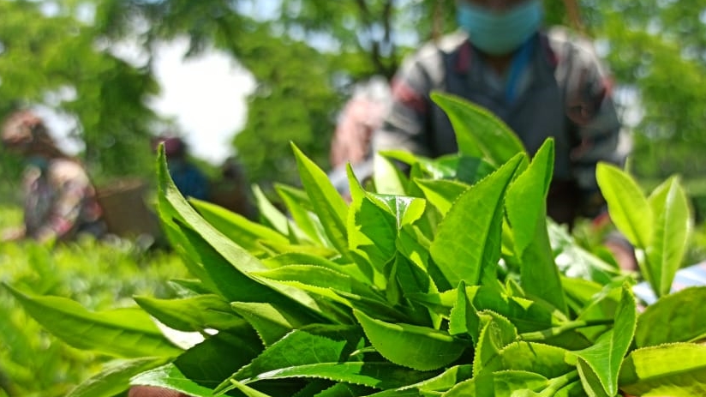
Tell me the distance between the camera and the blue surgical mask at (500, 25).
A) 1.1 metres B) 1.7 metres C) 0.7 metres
B
